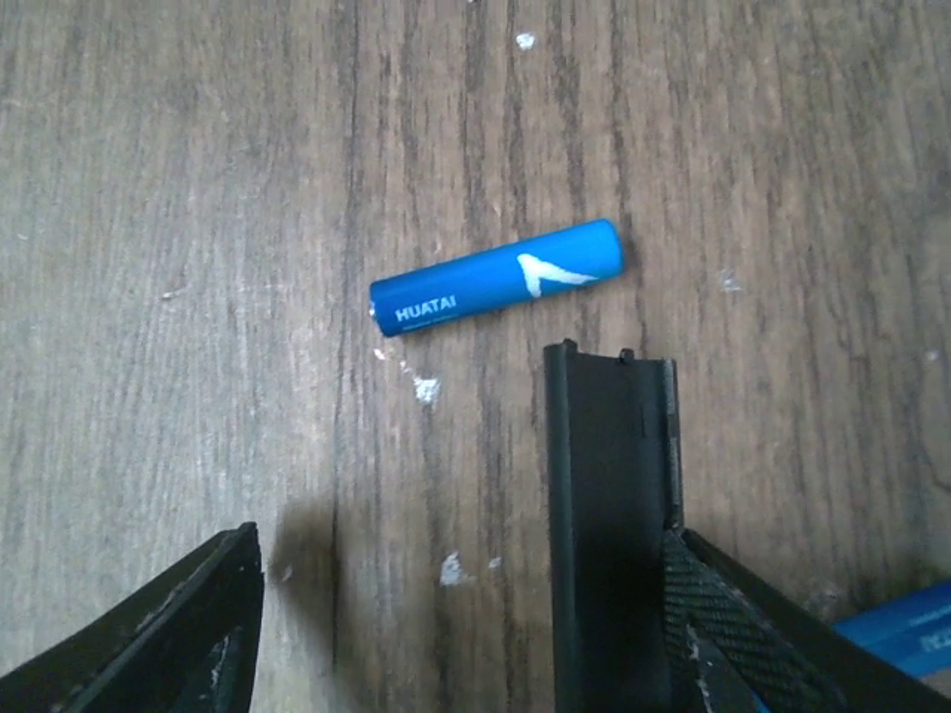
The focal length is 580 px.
<question>At which pixel can you see a blue battery, and how far away, in meters?</question>
<answer>(495, 277), 0.097 m</answer>
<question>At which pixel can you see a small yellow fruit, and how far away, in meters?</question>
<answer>No small yellow fruit in view, so I can't say.</answer>
